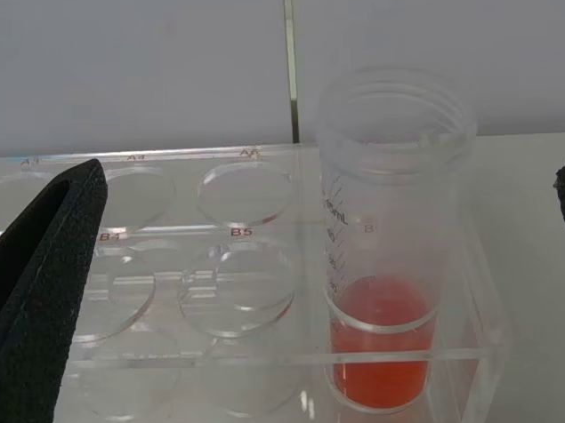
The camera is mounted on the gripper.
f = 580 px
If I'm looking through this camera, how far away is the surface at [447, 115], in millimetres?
307 mm

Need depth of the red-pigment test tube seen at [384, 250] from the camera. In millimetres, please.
122 mm

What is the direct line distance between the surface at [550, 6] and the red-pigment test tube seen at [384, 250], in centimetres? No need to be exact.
21 cm

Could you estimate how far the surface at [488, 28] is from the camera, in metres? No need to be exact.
0.28 m

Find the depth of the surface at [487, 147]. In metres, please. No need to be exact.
0.32 m

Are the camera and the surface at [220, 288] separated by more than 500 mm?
No

